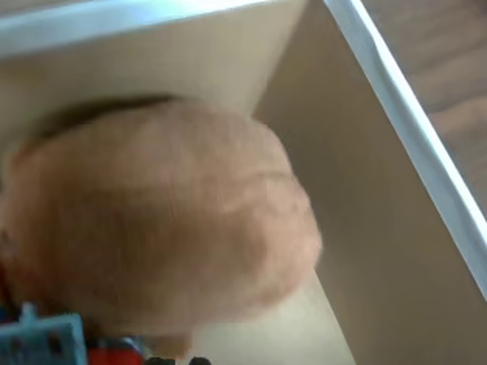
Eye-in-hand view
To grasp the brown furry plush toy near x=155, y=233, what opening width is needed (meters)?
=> 0.096m
